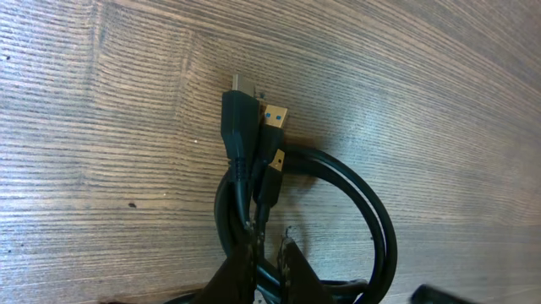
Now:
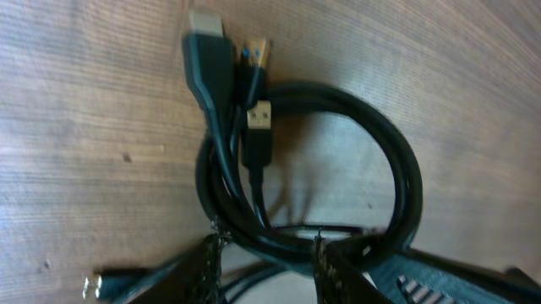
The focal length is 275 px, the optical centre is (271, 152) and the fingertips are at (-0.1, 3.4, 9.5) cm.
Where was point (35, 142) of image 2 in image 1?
[50, 193]
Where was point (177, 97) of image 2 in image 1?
[177, 150]
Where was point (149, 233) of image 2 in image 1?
[152, 274]
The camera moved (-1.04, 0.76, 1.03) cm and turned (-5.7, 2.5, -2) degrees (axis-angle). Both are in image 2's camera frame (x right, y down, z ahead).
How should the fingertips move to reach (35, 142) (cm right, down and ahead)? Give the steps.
In image 1: (50, 193)
Lens distortion: small, but the parallax is too slight for a reliable depth
Depth by eye ≈ 11.0 cm
Right of the camera ≈ -9.6 cm
Down from the camera ≈ -0.4 cm
From the fingertips = (right, down, depth) - fingertips = (-9.6, -0.4, 11.0) - (-0.1, 3.4, 9.5) = (-9.5, -3.8, 1.5) cm
If I closed now, would that point be between the fingertips? no
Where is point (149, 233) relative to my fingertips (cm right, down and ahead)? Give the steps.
In image 1: (152, 274)
Lens distortion: small
Without the rotation = (152, 274) rotated by (5.7, -2.5, 2) degrees = (139, 240)
Disparity in x = 139 - 149 = -10 px
Pixels from centre = 139 - 271 = -132 px
Depth = (focal length × move right - pixels from centre × move ahead) / disparity = (275 × (-1.04) - (-132) × 1.03) / (-10) = (-286 - (-135.96)) / (-10) = -150.04 / (-10) = 15.0 cm
Right of the camera = (x - centre x) × depth / focal length = (149 - 271) × 15.0 / 275 = -6.7 cm
Down from the camera = (y - centre y) × depth / focal length = (233 - 152) × 15.0 / 275 = 4.4 cm
From the fingertips = (right, down, depth) - fingertips = (-6.7, 4.4, 15.0) - (-0.1, 3.4, 9.5) = (-6.6, 1.0, 5.5) cm
If I closed now, would that point be between the fingertips? no
